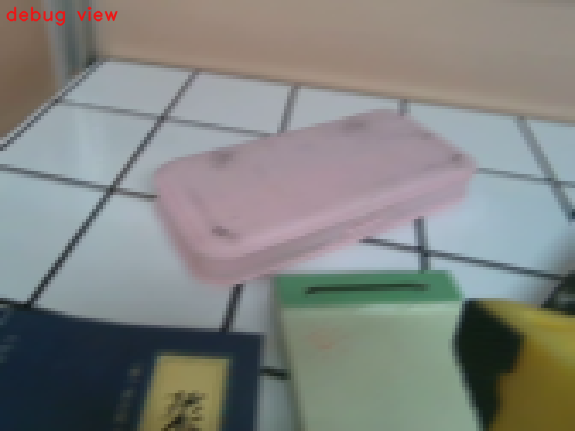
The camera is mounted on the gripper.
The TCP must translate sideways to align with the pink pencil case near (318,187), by 5.7 centimetres right.
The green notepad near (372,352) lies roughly 14.9 centimetres from the fingertips.
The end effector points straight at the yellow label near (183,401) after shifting 1.5 centimetres left and 10.5 centimetres down.
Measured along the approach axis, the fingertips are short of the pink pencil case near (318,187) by 17.8 centimetres.
